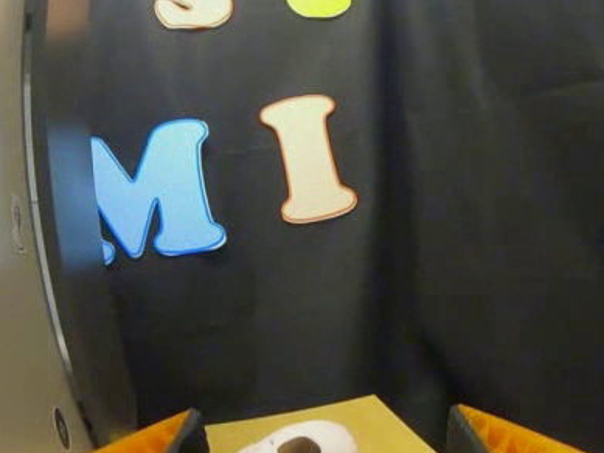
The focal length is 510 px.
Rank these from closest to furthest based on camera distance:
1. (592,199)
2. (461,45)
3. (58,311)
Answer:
(58,311), (592,199), (461,45)

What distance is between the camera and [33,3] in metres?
0.356

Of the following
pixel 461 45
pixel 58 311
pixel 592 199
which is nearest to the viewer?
pixel 58 311

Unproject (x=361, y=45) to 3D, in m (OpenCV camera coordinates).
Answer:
(0.129, -0.452, 1.018)

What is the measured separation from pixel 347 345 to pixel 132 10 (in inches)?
35.81

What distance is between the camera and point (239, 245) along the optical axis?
93.0 centimetres

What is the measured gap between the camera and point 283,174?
37.64 inches

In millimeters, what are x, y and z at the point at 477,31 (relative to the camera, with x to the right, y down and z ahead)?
(342, -428, 849)

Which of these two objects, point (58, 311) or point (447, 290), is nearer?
point (58, 311)

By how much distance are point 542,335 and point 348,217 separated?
0.451m

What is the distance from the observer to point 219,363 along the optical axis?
91.2 cm

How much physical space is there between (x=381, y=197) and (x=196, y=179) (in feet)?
1.216

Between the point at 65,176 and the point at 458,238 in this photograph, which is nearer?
the point at 65,176

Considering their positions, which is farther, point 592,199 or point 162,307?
point 162,307

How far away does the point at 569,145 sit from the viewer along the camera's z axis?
0.702 m

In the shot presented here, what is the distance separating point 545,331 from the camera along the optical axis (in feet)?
2.390

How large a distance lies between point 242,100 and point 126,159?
267 mm

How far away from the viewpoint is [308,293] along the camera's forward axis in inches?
37.45

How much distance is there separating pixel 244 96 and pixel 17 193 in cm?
66.2

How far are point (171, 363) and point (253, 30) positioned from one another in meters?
0.793

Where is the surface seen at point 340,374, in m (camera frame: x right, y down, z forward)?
(0.076, 0.342, 0.958)

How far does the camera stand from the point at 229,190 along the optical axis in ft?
3.059

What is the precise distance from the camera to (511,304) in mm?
787
